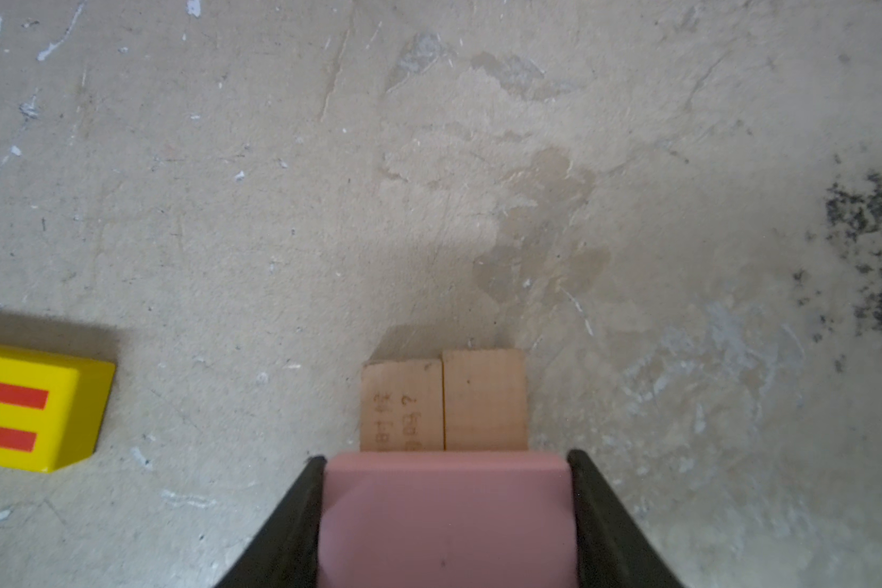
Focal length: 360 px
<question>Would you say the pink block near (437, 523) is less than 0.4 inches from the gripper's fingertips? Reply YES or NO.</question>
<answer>NO</answer>
